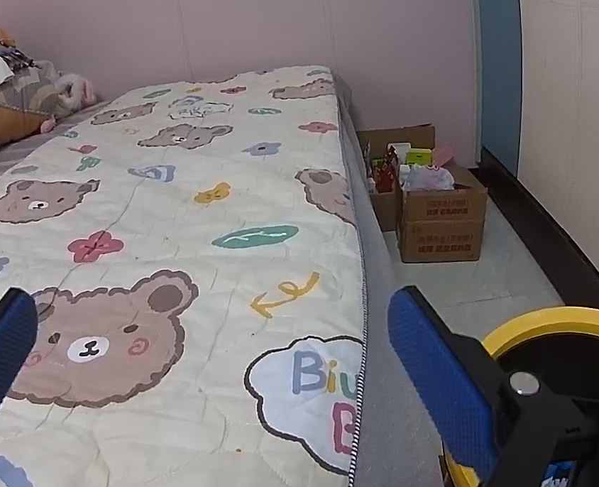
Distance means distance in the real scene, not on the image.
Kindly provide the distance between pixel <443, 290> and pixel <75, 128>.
~1.279 m
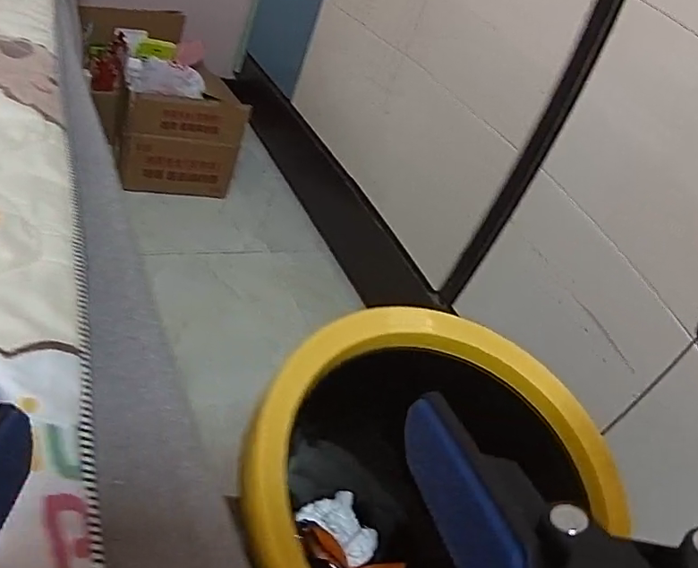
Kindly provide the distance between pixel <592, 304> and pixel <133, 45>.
~1.377 m
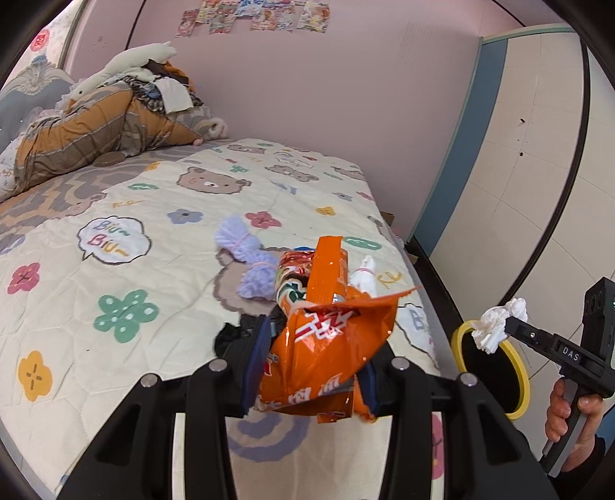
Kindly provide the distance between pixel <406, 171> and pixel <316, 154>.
~0.723 m
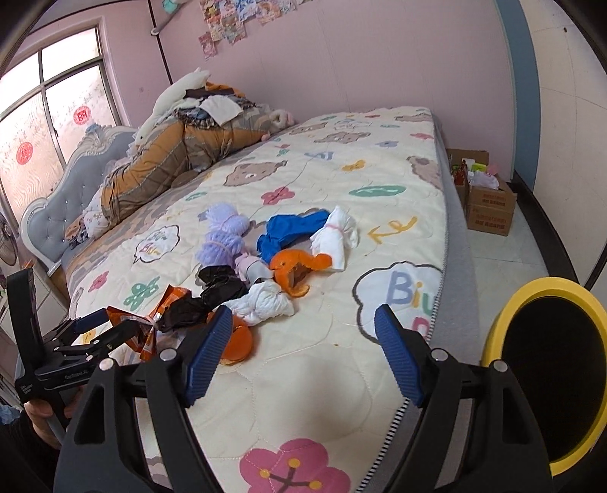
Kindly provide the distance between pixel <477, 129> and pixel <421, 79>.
~0.503 m
